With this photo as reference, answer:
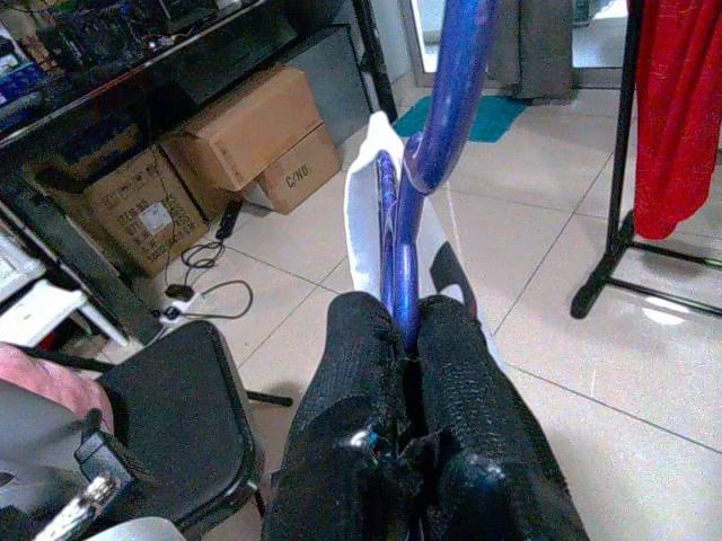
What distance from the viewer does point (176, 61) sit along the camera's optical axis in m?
1.235

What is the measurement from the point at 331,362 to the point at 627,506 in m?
0.896

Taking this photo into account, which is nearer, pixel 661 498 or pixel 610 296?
pixel 661 498

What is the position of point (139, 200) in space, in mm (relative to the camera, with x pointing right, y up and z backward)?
(-769, 224, -1575)

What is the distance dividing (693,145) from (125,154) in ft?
5.136

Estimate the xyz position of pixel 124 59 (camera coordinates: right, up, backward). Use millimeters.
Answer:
(-676, 588, -1297)

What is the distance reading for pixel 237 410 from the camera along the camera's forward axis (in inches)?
28.64

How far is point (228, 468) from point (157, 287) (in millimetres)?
1157

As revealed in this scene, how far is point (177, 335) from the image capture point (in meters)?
0.879

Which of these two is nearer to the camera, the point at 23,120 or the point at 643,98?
the point at 643,98

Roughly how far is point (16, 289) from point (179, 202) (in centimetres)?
57.7

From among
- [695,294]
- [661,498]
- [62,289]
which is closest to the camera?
[661,498]

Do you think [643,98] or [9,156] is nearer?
[643,98]

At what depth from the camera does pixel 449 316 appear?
81mm

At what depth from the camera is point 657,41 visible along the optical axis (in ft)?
2.292

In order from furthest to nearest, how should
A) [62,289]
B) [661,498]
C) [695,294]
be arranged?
[62,289] > [695,294] > [661,498]

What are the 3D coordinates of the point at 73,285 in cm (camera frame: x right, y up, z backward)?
(-89.3, -6.5, -141.0)

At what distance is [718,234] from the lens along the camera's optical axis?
105.5 cm

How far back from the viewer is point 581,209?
123.6 centimetres

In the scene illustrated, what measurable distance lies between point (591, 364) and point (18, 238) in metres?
1.739

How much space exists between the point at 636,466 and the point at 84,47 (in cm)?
172.0

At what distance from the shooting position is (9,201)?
1.160 meters

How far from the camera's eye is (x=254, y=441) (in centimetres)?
69.1
